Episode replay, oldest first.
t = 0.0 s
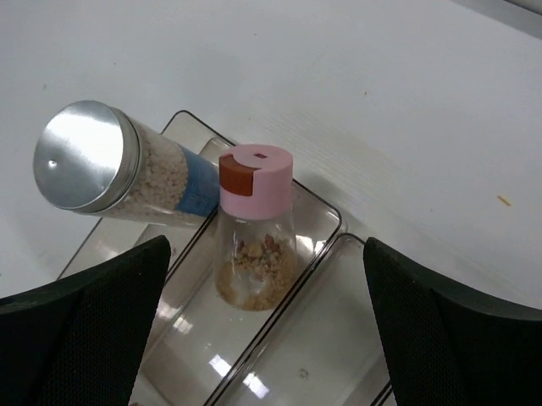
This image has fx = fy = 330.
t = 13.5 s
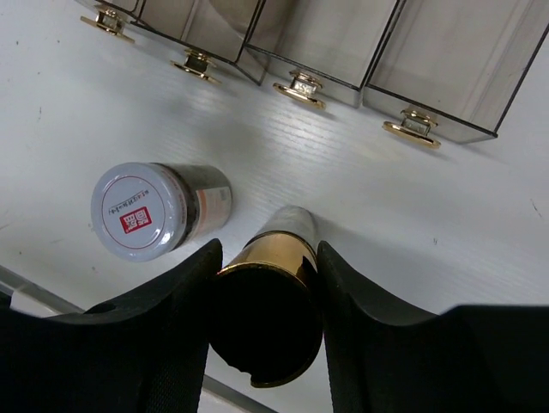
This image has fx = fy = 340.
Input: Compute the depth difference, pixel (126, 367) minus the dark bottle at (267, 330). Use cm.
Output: -4.9
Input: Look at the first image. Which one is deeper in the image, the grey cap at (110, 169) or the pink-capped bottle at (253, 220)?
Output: pink-capped bottle
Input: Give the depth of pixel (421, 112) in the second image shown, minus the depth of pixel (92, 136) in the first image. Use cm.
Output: 4.2
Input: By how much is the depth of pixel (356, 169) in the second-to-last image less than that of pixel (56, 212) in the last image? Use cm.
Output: 5.0
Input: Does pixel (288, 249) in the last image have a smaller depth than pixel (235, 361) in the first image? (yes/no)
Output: yes
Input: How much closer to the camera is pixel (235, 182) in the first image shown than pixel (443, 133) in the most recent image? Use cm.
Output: 4.1
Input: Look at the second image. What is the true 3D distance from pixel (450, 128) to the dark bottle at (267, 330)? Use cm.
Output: 17.4
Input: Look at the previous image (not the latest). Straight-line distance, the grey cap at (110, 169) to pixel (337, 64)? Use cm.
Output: 21.9
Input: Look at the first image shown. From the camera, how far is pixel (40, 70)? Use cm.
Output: 39.2
